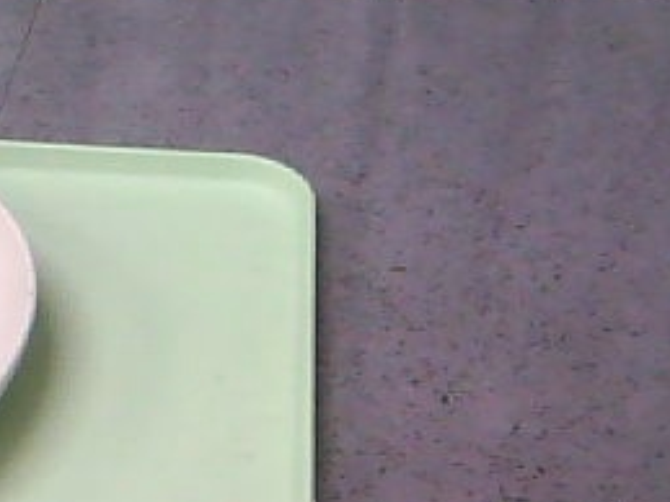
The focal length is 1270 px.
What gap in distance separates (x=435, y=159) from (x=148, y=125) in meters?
0.129

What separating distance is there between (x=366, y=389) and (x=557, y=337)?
78 millimetres

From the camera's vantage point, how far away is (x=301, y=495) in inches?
14.89

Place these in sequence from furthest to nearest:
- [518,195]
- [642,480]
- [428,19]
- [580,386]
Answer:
[428,19], [518,195], [580,386], [642,480]

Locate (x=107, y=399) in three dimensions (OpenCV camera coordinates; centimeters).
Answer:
(-7.5, 4.9, 41.7)

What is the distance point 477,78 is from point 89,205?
214mm

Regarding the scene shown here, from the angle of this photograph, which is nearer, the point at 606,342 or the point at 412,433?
the point at 412,433

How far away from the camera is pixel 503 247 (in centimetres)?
51.2

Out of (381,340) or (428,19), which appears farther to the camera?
(428,19)

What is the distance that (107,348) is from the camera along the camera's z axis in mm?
438

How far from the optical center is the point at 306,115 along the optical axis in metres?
0.591

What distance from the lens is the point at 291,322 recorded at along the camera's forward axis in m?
0.457

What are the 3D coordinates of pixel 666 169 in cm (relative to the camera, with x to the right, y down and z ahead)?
(14.4, -3.5, 57.1)

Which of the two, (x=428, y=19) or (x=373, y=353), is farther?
(x=428, y=19)

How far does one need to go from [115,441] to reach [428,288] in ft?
0.468

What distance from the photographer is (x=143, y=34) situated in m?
0.648

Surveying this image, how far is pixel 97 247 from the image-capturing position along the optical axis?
19.30 inches

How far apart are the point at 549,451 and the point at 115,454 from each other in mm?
140

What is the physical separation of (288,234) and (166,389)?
4.13 inches

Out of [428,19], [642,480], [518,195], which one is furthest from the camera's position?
[428,19]

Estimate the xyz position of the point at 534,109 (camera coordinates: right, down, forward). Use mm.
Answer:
(93, -65, 609)

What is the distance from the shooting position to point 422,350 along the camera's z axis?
453mm

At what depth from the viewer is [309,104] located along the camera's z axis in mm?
600
